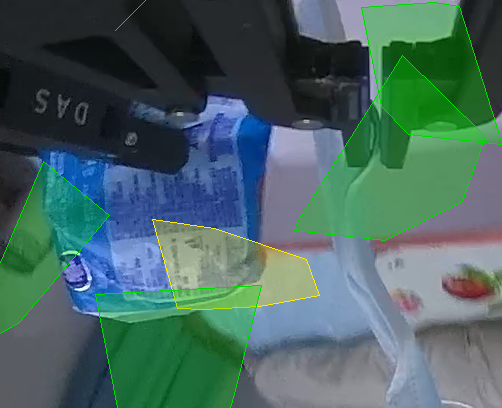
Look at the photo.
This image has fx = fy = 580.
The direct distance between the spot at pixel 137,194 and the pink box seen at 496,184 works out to 13.9 in.
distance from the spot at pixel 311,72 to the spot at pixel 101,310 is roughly 7.4 in
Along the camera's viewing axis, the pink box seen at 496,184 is 18.7 in out.
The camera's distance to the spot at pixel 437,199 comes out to 19.7 in.
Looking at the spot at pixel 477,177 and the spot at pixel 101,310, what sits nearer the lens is the spot at pixel 101,310.
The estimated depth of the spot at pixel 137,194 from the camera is 9.4 in.
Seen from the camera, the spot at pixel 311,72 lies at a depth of 4.1 in.
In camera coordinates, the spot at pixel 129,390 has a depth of 92.3 in.
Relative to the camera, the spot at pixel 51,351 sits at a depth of 92.1 in.
